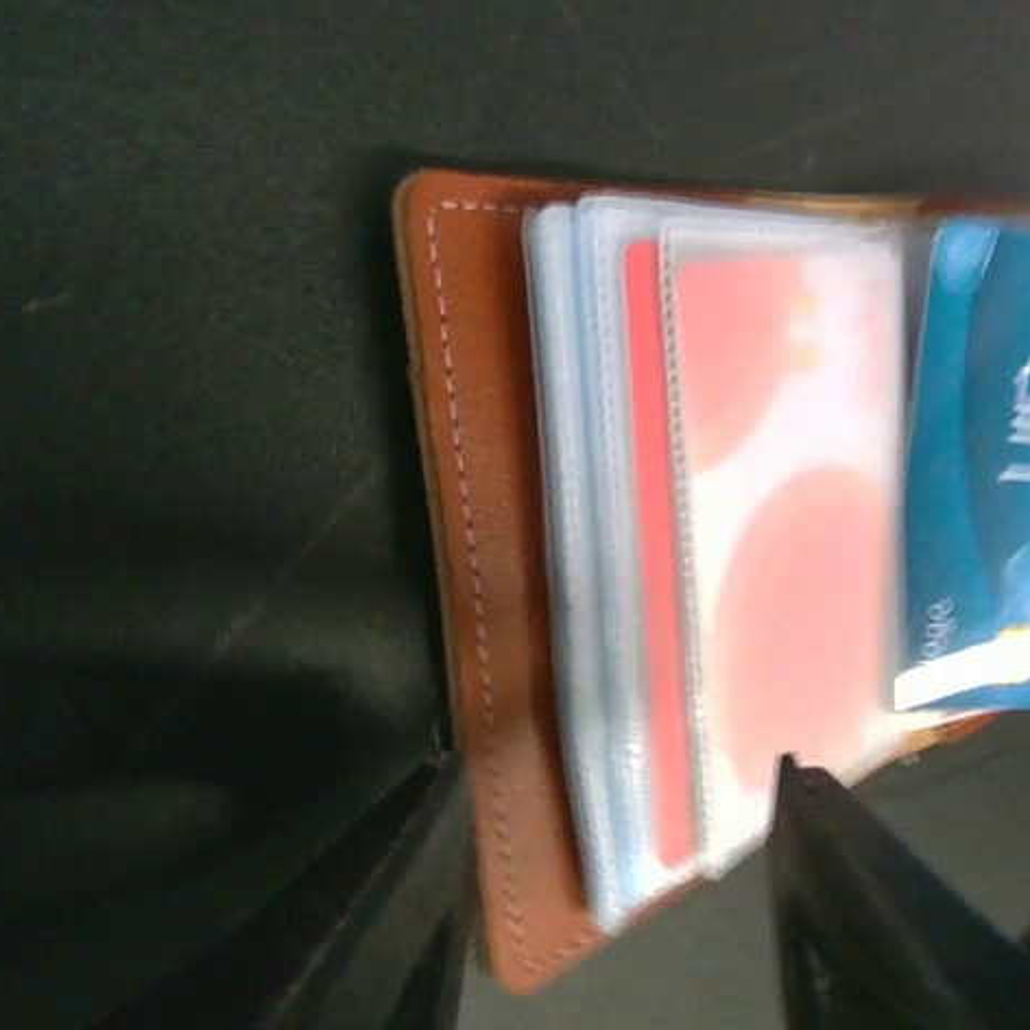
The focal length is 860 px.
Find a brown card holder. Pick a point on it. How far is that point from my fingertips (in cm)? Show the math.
Where the fingertips would meet: pixel (622, 808), depth ~ 9.6 cm
Brown card holder: pixel (457, 221), depth ~ 9.7 cm
Forward = object depth - fingertip depth = 9.7 - 9.6 = 0.1 cm
Right of the fingertips ~ -1.9 cm
Down from the fingertips ~ -6.6 cm
Straight-line distance = sqrt(forward**2 + right**2 + down**2) = sqrt(0.1**2 + (-1.9)**2 + (-6.6)**2) = 6.9 cm
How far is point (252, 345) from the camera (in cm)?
9.0
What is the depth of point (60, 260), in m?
0.08
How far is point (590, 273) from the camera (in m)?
0.10
